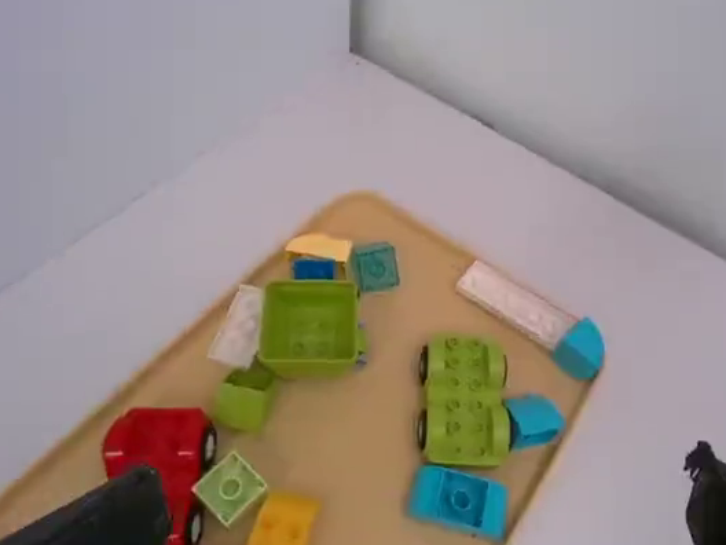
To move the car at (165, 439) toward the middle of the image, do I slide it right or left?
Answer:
right
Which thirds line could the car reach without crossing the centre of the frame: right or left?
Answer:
left
